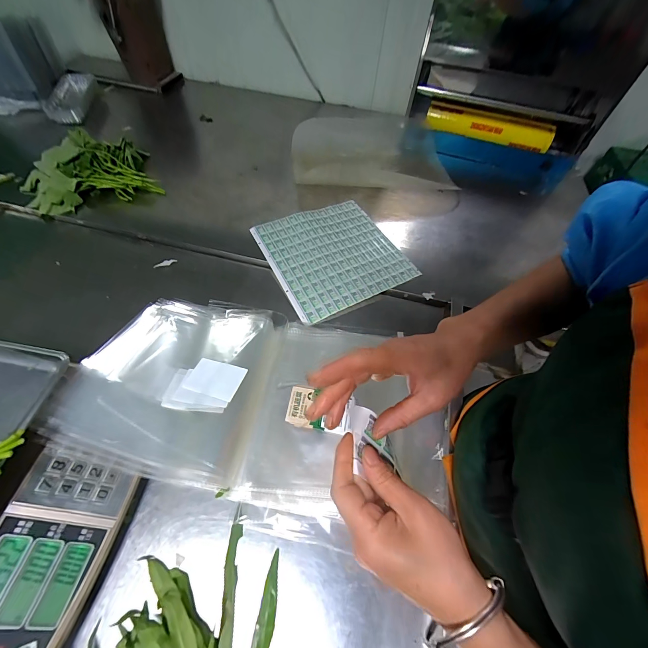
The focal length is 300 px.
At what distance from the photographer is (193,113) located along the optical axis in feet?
3.599

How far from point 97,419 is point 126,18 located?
1.289 metres

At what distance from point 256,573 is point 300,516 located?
8.2 cm

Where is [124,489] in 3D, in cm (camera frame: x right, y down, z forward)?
(-25.3, 21.0, 38.6)

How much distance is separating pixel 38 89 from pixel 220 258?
37.47 inches

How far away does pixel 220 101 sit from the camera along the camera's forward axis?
106.0 cm

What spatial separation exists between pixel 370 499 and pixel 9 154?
1519mm

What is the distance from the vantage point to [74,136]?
0.724m

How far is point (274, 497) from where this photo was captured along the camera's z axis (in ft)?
1.340

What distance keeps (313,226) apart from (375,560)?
63.6cm

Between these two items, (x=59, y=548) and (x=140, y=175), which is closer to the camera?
(x=59, y=548)

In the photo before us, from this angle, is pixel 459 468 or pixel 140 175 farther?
pixel 140 175

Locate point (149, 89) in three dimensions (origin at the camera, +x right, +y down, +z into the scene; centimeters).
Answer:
(-60.2, -80.9, 104.6)

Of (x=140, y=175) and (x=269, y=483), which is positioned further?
(x=140, y=175)

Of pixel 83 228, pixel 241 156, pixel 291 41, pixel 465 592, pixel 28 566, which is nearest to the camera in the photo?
pixel 465 592

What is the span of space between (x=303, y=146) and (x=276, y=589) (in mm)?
1023

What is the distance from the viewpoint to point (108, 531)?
36.5cm

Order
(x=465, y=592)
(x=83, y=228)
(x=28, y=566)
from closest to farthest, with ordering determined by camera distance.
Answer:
(x=465, y=592) → (x=28, y=566) → (x=83, y=228)

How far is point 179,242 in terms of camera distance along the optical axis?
66.6cm

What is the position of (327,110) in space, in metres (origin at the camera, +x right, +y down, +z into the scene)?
(0.012, -0.762, 1.087)

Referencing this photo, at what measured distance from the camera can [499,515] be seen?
30.3 cm

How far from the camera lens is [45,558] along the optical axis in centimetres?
33.3

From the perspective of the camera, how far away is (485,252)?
72.0 centimetres
